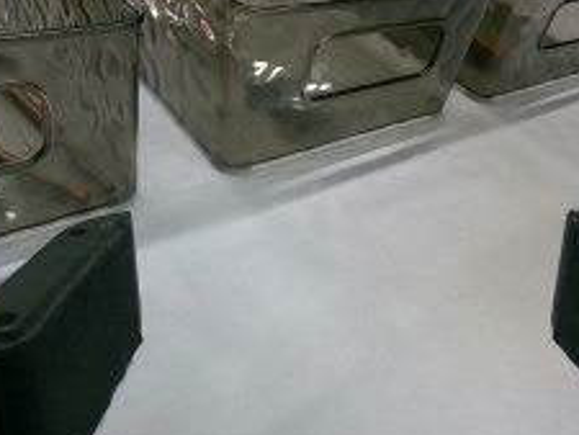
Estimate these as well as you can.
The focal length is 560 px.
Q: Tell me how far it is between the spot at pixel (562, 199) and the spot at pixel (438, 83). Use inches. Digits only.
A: 3.4
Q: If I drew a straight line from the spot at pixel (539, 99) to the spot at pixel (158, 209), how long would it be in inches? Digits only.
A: 10.4
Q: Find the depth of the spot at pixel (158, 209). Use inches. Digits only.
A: 8.8
